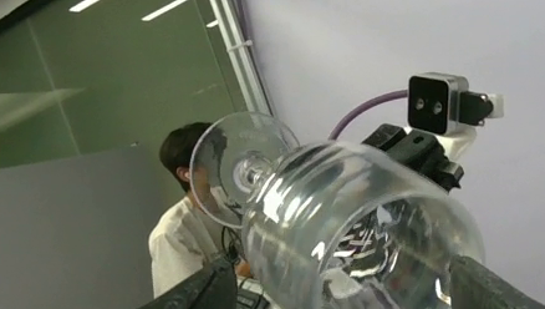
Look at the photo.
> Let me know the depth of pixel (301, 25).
82.2 cm
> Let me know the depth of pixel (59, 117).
319.9 cm
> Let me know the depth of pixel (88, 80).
306.0 cm
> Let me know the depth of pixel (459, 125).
38.1 cm
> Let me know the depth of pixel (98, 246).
229.3 cm
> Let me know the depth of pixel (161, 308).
10.3 cm
